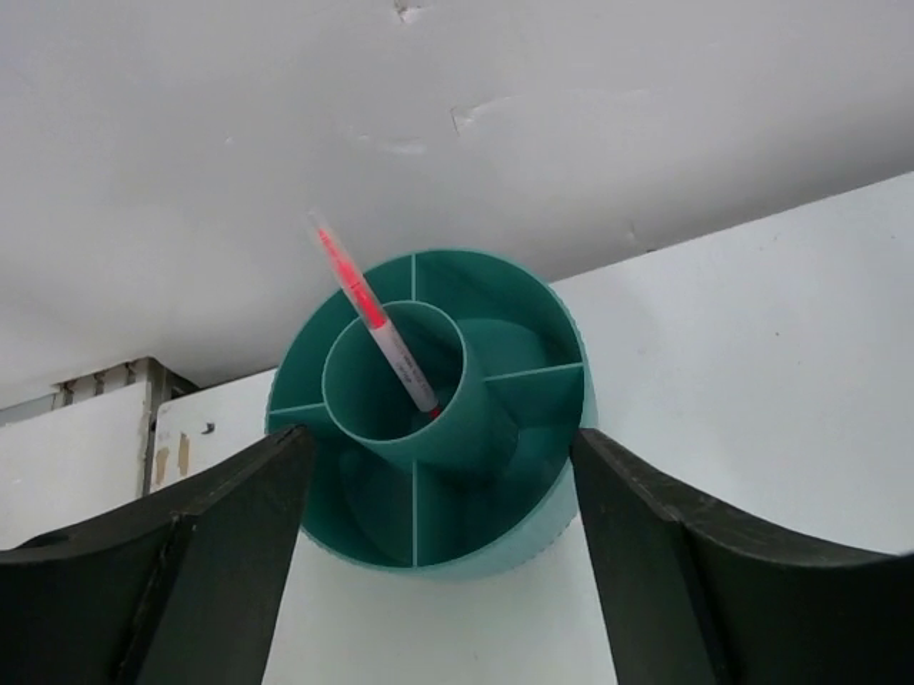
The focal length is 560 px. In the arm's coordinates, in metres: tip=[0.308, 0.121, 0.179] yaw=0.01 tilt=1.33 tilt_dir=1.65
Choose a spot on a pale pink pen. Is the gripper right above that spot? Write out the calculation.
Pale pink pen: at (350, 278)
Spot straight below the gripper: (529, 501)
Error right in the picture ≈ -0.047 m
Error up in the picture ≈ 0.068 m
Picture right, in the arm's axes = (cos(yaw), sin(yaw)) = (cos(0.01), sin(0.01)) = (1.000, 0.010)
Picture up, in the arm's axes = (-sin(yaw), cos(yaw)) = (-0.010, 1.000)
Move = error right × picture right + error up × picture up = -0.047 × (1.000, 0.010) + 0.068 × (-0.010, 1.000) = (-0.048, 0.068) m
Goal = tip + move = (0.308, 0.121) + (-0.048, 0.068) = (0.260, 0.189) m
Distance to move = √((-0.048)² + 0.068²) = 0.083 m
Lined up (within 0.02 m)? 0.083 ≥ 0.02, so no
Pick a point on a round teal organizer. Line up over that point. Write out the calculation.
Round teal organizer: at (459, 495)
Spot straight below the gripper: (529, 501)
Error right in the picture ≈ -0.033 m
Error up in the picture ≈ 0.002 m
Picture right, in the arm's axes = (cos(yaw), sin(yaw)) = (cos(0.01), sin(0.01)) = (1.000, 0.010)
Picture up, in the arm's axes = (-sin(yaw), cos(yaw)) = (-0.010, 1.000)
Move = error right × picture right + error up × picture up = -0.033 × (1.000, 0.010) + 0.002 × (-0.010, 1.000) = (-0.033, 0.002) m
Goal = tip + move = (0.308, 0.121) + (-0.033, 0.002) = (0.275, 0.123) m
Distance to move = √((-0.033)² + 0.002²) = 0.033 m
Lined up before the move (within 0.02 m)? 0.033 ≥ 0.02, so no
